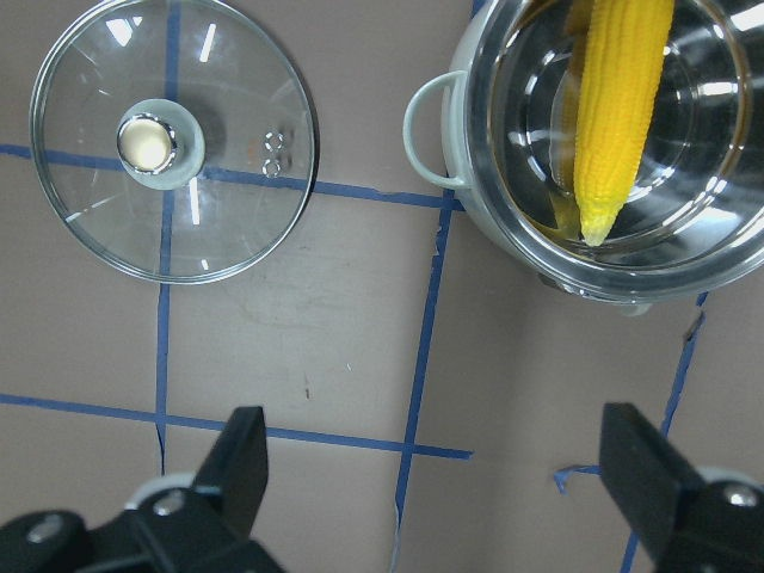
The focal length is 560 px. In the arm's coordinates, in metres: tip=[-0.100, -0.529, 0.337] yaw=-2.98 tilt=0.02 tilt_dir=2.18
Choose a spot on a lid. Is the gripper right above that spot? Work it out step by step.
Lid: pixel (227, 203)
Where the gripper would land: (410, 244)
Offset right in the image ≈ -0.158 m
Offset up in the image ≈ 0.038 m
Image right, in the arm's axes = (cos(yaw), sin(yaw)) = (cos(-2.98), sin(-2.98)) = (-0.987, -0.161)
Image up, in the arm's axes = (-sin(yaw), cos(yaw)) = (0.161, -0.987)
Move = offset right × image right + offset up × image up = -0.158 × (-0.987, -0.161) + 0.038 × (0.161, -0.987) = (0.162, -0.012) m
New position = tip + move = (-0.100, -0.529) + (0.162, -0.012) = (0.062, -0.541) m
Distance to move = √(0.162² + (-0.012)²) = 0.162 m
Lined up (within 0.02 m)? 0.162 ≥ 0.02, so no
